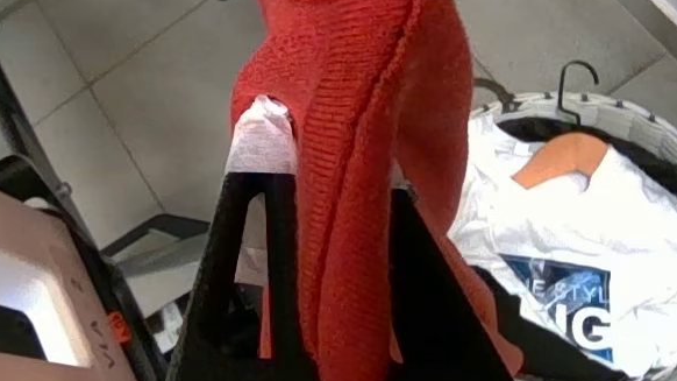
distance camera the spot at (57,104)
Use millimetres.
1453 mm

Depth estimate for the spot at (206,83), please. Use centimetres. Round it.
139 cm

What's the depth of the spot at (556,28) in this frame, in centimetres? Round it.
131 cm

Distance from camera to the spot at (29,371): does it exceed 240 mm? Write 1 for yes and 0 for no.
1

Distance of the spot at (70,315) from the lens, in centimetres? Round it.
42 cm

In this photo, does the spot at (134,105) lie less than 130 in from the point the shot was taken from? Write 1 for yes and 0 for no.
1

